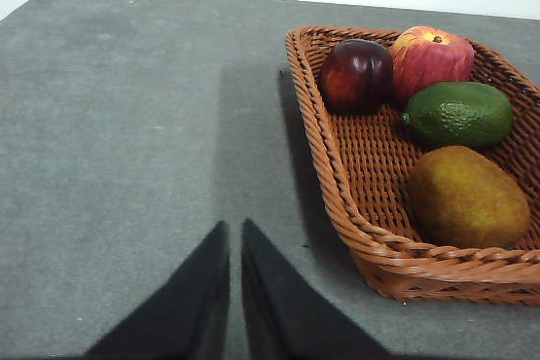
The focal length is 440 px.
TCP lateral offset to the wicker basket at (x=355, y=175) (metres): right 0.086
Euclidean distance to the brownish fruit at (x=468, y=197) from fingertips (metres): 0.179
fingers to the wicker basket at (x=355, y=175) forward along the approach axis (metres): 0.184
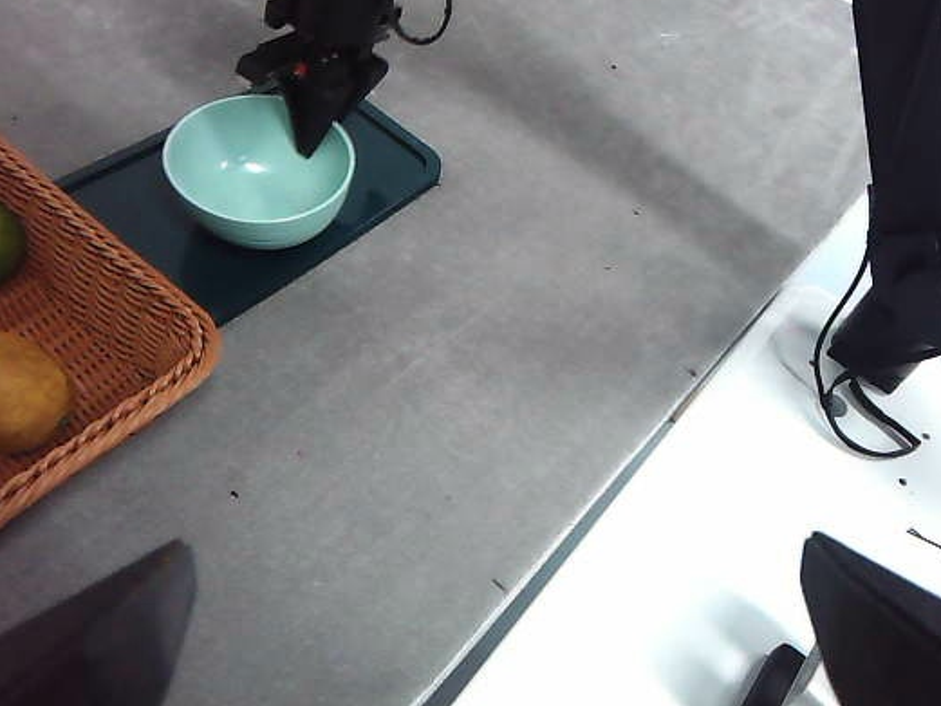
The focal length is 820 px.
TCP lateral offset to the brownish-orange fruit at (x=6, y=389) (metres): left 0.251
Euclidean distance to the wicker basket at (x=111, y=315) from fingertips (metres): 0.431
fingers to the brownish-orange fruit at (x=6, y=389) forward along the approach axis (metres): 0.281
